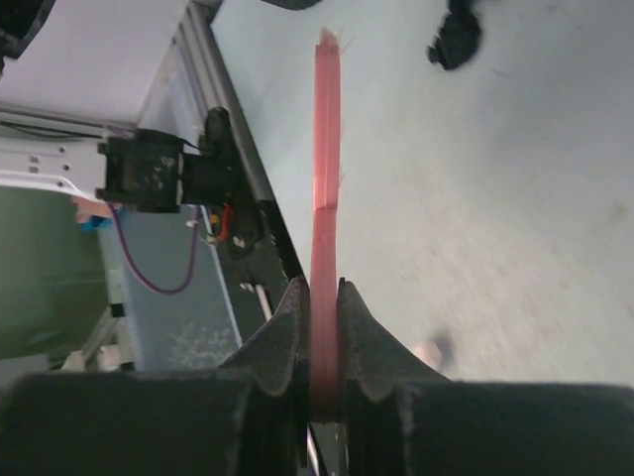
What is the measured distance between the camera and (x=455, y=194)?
12.50 inches

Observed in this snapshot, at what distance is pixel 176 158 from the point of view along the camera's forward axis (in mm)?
469

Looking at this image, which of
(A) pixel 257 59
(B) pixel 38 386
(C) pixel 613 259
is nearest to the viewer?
(B) pixel 38 386

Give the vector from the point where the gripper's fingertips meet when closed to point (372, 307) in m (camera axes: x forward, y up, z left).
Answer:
(0.229, -0.045, -0.047)

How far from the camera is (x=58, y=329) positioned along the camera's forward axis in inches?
74.43

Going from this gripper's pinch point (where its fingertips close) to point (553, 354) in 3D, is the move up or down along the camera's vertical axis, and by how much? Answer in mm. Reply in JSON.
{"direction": "down", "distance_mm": 57}

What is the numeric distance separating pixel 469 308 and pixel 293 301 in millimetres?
224

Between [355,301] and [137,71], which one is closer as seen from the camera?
[355,301]

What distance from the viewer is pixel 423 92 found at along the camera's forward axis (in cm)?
33.8

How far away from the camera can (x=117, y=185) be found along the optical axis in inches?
17.66

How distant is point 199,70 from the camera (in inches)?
24.76

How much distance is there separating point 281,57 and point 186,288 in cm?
36.3

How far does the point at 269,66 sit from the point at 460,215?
30.5 centimetres

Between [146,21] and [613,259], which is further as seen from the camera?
[146,21]

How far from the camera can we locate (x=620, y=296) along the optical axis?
0.24 meters

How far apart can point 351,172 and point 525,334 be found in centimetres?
20.5

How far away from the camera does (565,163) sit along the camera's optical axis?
260 mm

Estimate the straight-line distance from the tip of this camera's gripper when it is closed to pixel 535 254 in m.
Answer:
0.19

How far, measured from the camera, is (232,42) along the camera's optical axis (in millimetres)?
564

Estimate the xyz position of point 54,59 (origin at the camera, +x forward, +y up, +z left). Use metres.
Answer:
(0.663, 0.273, 0.402)

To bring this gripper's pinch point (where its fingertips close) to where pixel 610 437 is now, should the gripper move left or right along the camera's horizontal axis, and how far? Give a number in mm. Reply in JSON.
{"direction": "right", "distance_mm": 19}

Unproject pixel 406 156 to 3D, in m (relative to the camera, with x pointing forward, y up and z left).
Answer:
(0.352, 0.068, -0.075)

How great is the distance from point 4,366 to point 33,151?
6.434 ft

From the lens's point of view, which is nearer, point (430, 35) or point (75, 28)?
point (430, 35)

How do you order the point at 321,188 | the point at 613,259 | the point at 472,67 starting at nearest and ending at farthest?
the point at 321,188, the point at 613,259, the point at 472,67

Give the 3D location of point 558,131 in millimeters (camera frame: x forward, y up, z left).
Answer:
(263, 67, -152)

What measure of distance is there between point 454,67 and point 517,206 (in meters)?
0.12
